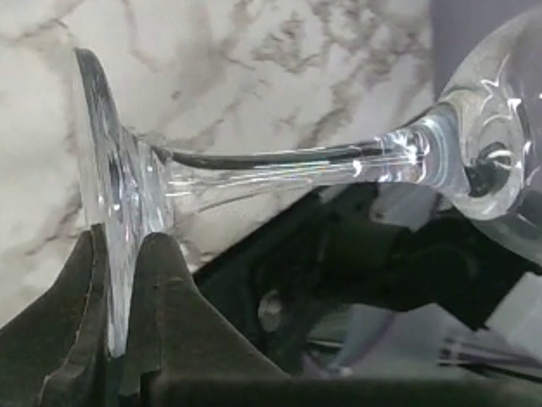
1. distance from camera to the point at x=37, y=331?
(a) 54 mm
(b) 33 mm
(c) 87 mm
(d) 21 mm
c
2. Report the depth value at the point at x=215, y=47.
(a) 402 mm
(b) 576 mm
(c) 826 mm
a
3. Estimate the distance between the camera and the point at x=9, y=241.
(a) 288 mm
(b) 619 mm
a
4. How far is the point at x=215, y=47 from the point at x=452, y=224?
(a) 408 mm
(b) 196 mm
b
